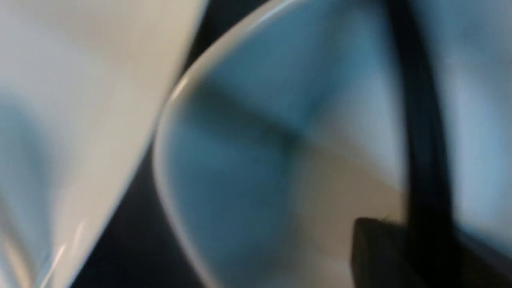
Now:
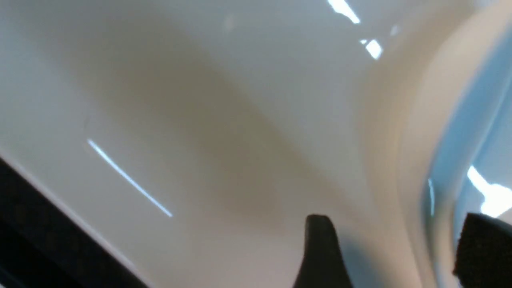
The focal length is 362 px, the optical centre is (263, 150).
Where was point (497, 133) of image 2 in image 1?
[24, 130]
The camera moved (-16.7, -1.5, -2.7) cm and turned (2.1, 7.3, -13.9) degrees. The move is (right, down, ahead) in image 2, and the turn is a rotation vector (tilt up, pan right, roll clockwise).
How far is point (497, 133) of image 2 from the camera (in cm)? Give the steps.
Same point in image 1: (24, 130)
Lens distortion: small
With the camera's turn undone = (24, 130) rotated by (-2.1, -7.3, 13.9) degrees = (-35, 74)
Disparity in x = -35 - 497 = -532 px
Pixels from centre = -35 - 263 = -298 px
Depth = (focal length * move right - pixels from centre * move ahead) / disparity = (362 * (-16.7) - (-298) * (-2.7)) / (-532) = (-6045.4 - 804.6) / (-532) = -6850 / (-532) = 12.9 cm
